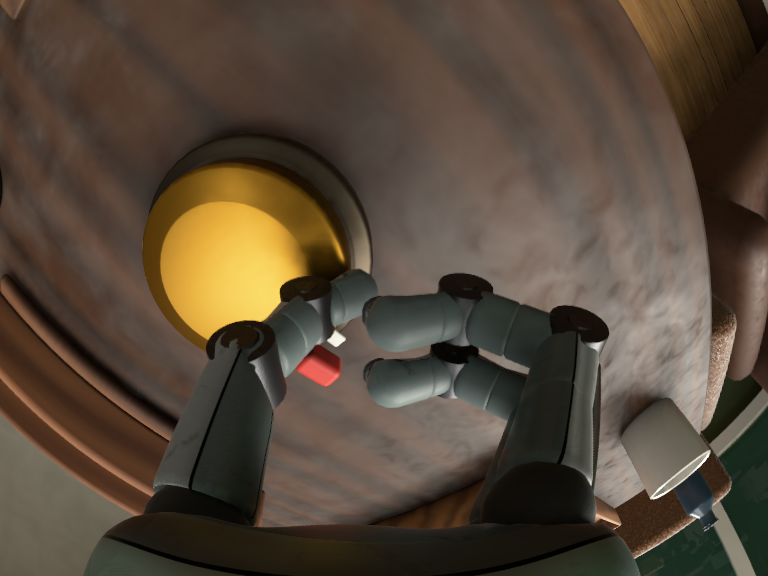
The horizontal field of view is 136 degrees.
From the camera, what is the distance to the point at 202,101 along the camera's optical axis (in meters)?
0.116

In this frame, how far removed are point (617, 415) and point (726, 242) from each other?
642 millimetres

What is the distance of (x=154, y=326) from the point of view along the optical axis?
0.175 metres

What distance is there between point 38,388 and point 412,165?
0.887 feet

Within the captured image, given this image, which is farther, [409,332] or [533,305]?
[533,305]

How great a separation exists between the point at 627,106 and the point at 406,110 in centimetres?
12.6

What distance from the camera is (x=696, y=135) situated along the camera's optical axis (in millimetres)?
610

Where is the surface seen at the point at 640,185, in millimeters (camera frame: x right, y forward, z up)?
(154, 145, 61)

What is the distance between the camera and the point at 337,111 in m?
0.125

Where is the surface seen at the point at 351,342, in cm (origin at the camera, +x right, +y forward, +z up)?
(-1.9, 18.6, -3.2)

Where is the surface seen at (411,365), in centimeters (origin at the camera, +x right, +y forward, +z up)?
(0.8, 9.5, -2.3)

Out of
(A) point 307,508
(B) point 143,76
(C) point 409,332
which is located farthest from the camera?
(A) point 307,508

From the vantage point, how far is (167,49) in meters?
0.100

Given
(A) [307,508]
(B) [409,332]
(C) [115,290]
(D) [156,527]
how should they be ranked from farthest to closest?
(A) [307,508], (C) [115,290], (B) [409,332], (D) [156,527]

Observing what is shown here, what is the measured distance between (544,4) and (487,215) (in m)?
0.116

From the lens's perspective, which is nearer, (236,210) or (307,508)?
(236,210)

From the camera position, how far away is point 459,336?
0.296ft

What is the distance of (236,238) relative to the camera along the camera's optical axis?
0.378ft

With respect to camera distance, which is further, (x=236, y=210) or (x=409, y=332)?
(x=236, y=210)

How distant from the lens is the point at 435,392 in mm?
97

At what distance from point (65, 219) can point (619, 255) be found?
0.356 metres

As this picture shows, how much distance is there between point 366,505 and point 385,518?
0.053 meters

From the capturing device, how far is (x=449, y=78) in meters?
0.120
